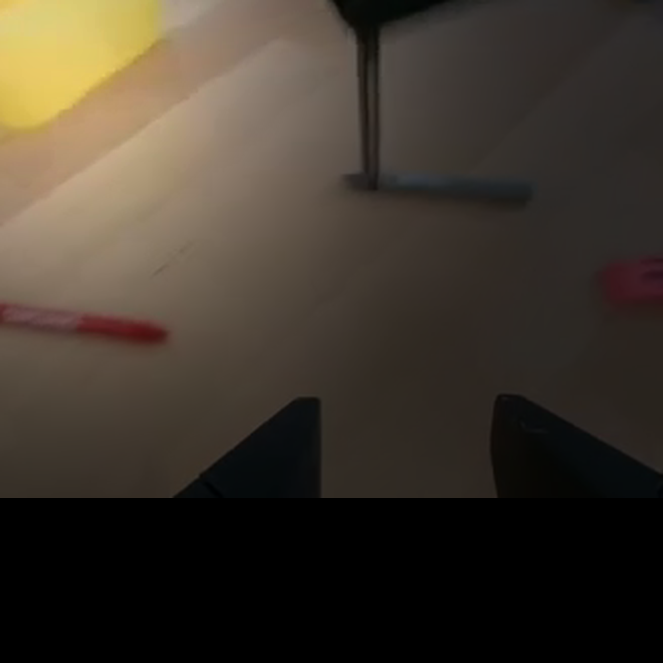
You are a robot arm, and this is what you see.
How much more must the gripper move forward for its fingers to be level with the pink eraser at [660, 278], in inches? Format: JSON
{"result_in": 7.1}
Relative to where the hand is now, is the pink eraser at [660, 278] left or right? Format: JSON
{"result": "right"}
